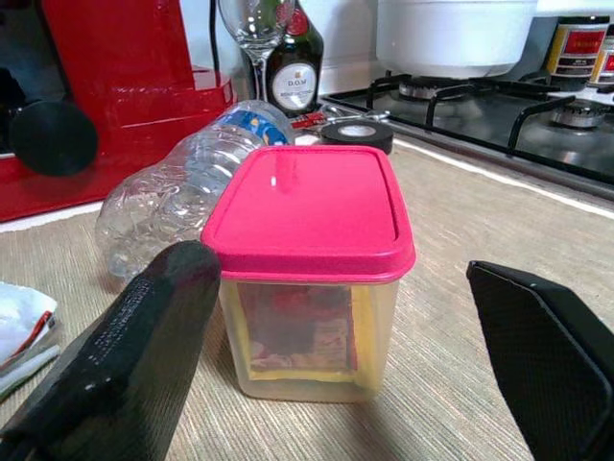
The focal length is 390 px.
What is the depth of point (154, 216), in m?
0.180
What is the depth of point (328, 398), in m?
0.144
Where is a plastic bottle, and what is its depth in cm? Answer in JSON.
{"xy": [183, 187], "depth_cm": 18.7}
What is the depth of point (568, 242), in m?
0.236
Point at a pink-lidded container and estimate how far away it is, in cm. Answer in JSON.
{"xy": [312, 274], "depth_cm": 11.3}
